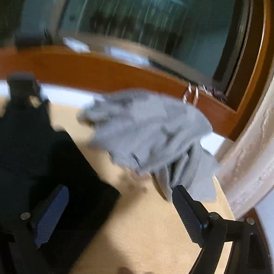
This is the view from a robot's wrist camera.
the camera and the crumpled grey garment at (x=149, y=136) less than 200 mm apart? no
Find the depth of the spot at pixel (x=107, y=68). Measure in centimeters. Its depth is about 34.2 cm.
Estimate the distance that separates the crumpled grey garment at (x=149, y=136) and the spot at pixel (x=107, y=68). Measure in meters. I get 0.226 m.
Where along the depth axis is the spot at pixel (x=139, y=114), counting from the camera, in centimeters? It's 23.8 cm away.
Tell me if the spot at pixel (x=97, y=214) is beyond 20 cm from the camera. no
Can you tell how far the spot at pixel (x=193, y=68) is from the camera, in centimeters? Approximately 45.1 cm.
